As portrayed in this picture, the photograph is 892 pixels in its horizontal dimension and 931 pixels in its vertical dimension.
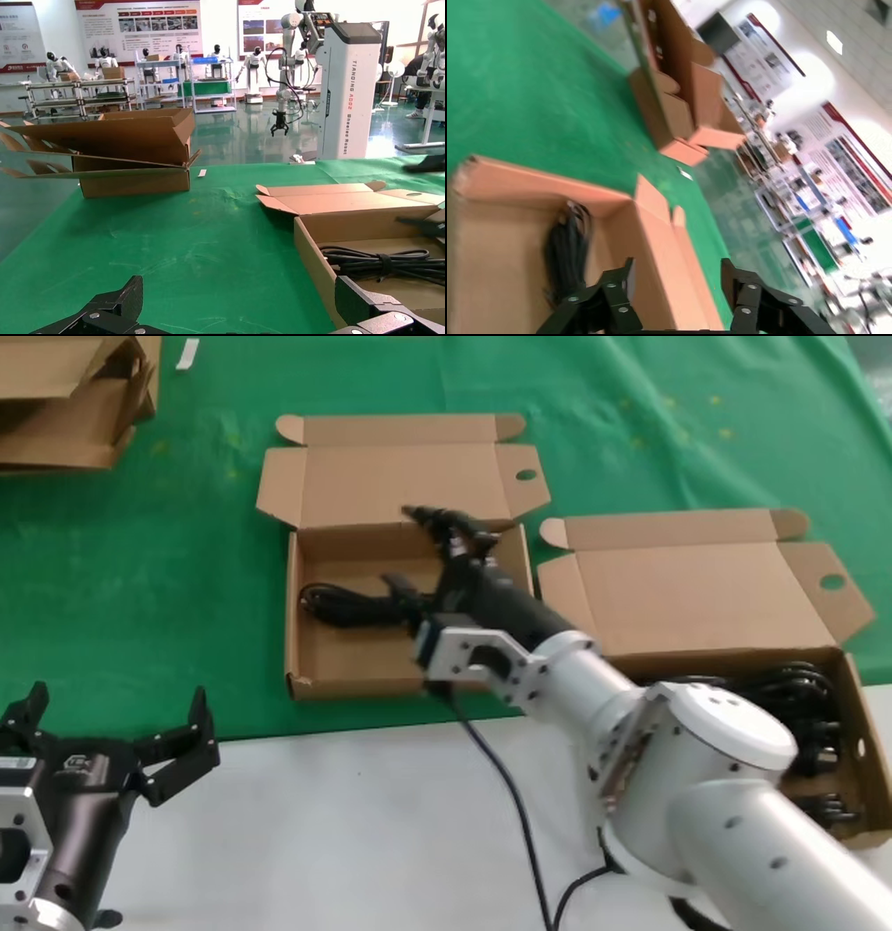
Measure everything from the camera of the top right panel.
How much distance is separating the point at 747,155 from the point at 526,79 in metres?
6.238

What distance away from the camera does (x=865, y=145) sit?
5516 mm

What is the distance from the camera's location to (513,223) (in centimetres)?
23.5

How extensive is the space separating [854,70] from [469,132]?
21.973 feet

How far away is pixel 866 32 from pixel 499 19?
5986 mm

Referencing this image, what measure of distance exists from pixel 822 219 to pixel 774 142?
6.621ft

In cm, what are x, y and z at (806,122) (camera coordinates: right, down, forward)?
(313.4, -105.0, 627.4)

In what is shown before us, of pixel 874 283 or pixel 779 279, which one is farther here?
pixel 874 283

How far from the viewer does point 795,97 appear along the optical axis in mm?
6401

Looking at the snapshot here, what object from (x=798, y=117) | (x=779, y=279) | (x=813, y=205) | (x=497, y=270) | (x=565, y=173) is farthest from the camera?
(x=798, y=117)

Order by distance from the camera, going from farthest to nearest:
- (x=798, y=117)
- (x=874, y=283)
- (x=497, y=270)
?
(x=798, y=117) > (x=874, y=283) > (x=497, y=270)

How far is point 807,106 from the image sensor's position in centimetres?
627.9

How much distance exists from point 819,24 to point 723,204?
15.700 ft

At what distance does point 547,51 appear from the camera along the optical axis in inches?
17.45

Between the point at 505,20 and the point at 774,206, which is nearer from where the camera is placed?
the point at 505,20

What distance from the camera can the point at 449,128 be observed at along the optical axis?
0.231 meters

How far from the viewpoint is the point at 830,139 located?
19.415ft

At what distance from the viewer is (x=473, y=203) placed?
214mm

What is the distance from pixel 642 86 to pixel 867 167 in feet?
20.388

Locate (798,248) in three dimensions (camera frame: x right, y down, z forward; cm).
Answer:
(239.0, 150.9, 506.7)

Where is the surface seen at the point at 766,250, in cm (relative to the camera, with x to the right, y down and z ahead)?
(145.4, 123.6, 409.2)

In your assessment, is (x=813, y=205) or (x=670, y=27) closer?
(x=670, y=27)

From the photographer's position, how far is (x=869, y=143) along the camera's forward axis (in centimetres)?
548.0
